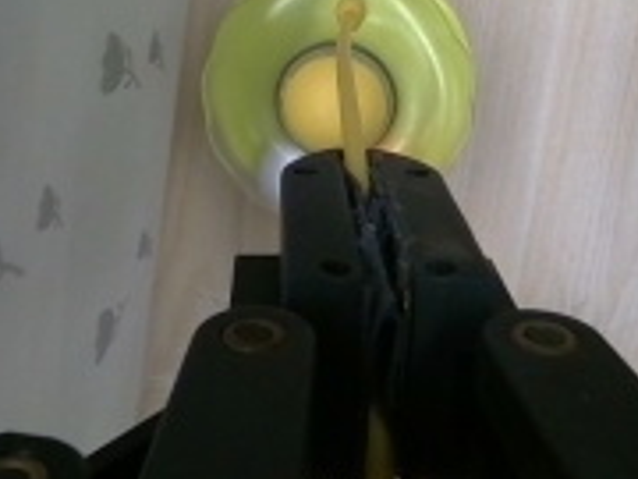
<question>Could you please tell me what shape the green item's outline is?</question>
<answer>Roughly round</answer>
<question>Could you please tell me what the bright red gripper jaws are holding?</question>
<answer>The gripper jaws are actually black, and they appear to be holding a thin yellowish stick-like item.</answer>
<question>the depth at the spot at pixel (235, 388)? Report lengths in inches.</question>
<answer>I'd estimate 2.7 inches.</answer>
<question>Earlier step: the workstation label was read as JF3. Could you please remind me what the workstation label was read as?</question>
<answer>JF3</answer>
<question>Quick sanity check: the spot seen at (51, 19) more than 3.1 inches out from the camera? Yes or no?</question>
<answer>Yes.</answer>
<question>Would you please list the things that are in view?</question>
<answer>In view are a black gripper, a thin yellowish stick-like item, a round item with a yellow centre, and a pale surface with grey butterfly-like prints beside a light wood-look surface.</answer>
